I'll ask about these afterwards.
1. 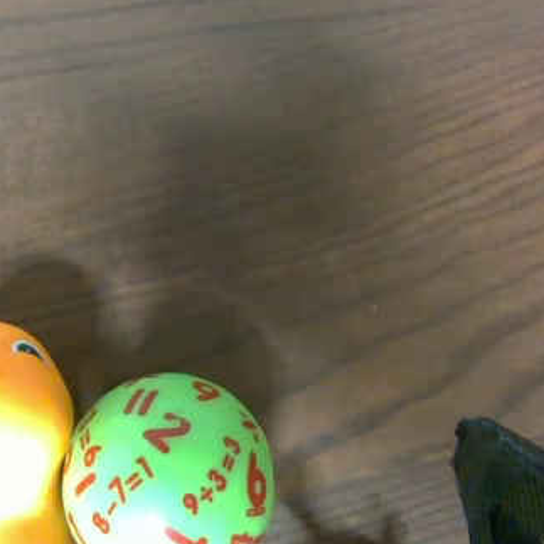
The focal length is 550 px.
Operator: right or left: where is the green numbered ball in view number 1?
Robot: Left.
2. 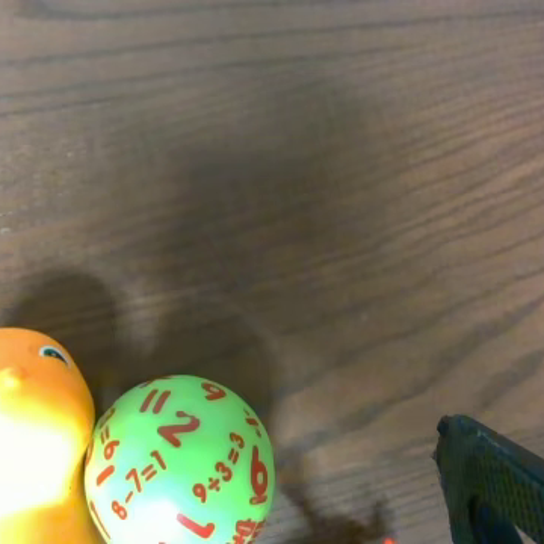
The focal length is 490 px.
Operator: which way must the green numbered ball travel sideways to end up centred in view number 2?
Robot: Right.
